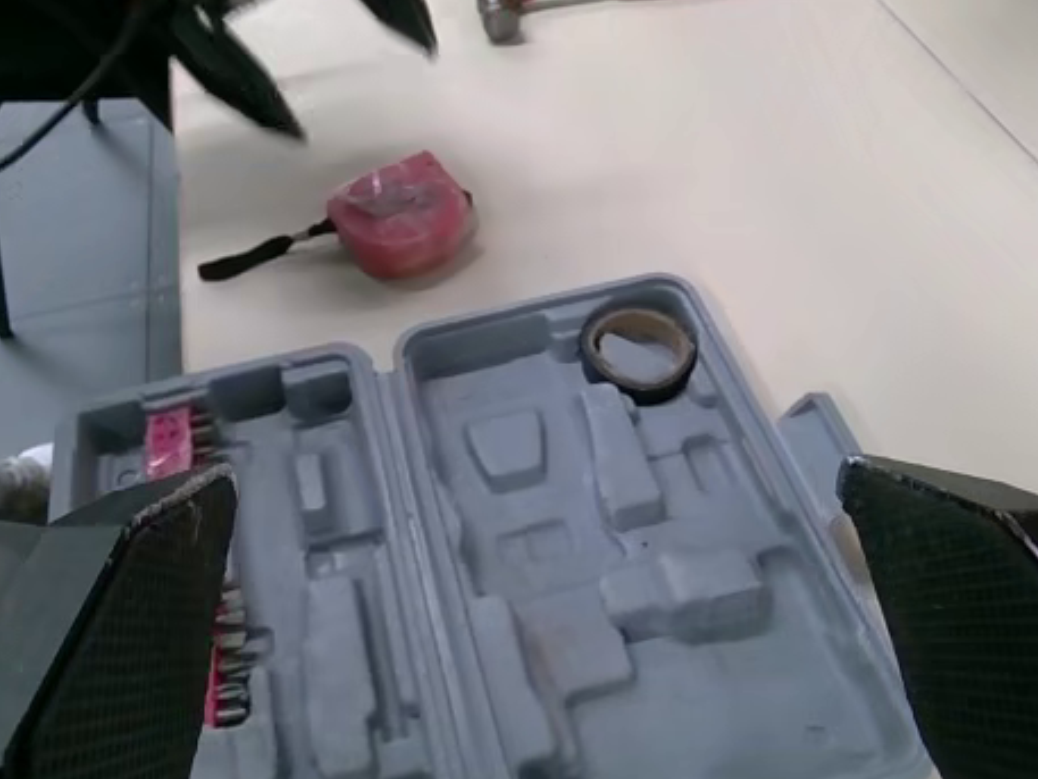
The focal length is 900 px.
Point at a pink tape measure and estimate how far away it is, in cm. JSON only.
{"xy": [400, 219], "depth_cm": 38.6}
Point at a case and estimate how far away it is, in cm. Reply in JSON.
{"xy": [557, 609], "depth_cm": 28.1}
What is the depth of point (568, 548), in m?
0.295
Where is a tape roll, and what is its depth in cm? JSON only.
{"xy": [637, 325], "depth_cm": 34.5}
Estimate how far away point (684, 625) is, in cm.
27.5
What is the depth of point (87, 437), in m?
0.336
